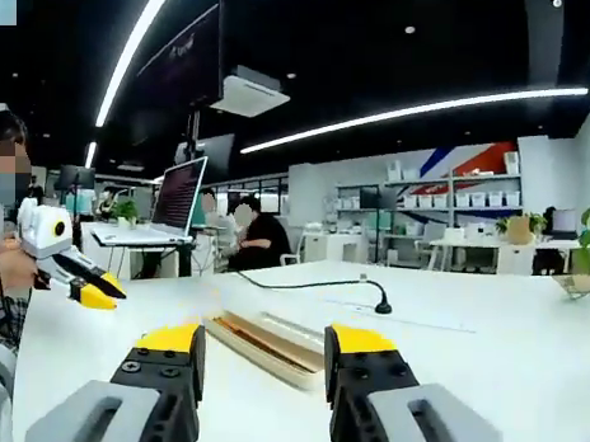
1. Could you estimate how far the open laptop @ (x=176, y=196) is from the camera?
81.3 cm.
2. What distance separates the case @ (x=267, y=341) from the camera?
Approximately 33.9 cm.
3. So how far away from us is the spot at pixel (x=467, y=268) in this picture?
It's roughly 330.5 cm from the lens.
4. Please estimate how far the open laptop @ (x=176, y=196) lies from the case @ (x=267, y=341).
Close to 63.9 cm.
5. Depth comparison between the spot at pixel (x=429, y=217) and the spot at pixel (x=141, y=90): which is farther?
That's the spot at pixel (x=429, y=217).
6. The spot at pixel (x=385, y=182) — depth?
The camera is 515.0 cm from the spot at pixel (x=385, y=182).
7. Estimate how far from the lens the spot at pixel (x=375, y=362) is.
The depth is 7.8 cm.
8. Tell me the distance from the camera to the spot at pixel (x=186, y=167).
82.3 cm.
